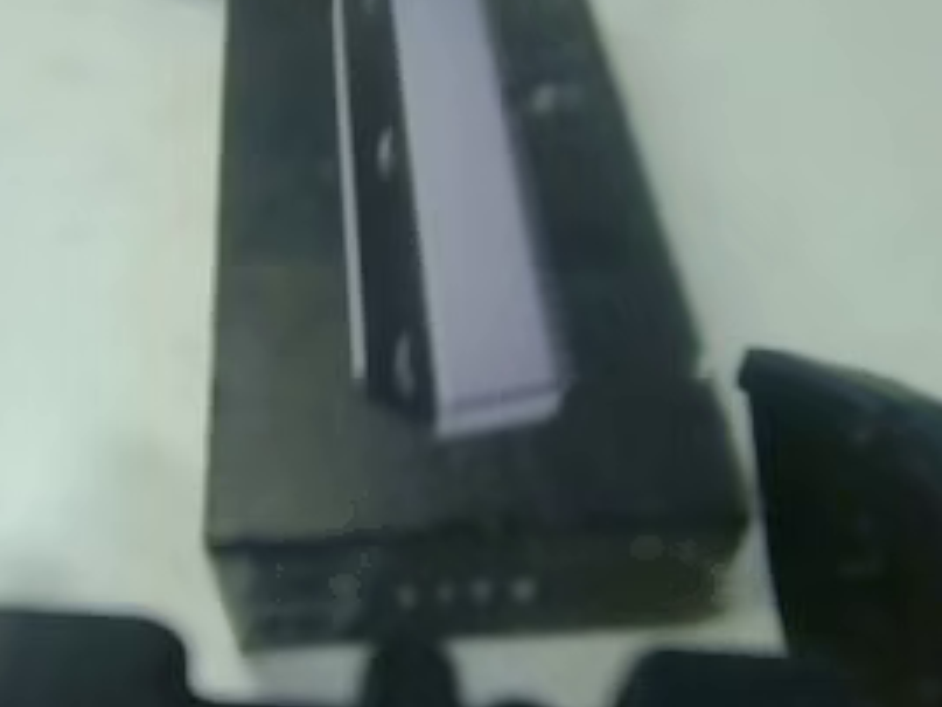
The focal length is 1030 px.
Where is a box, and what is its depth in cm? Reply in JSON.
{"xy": [471, 435], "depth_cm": 10.4}
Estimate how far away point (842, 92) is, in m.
0.17
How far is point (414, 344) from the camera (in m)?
0.11
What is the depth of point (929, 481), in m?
0.08
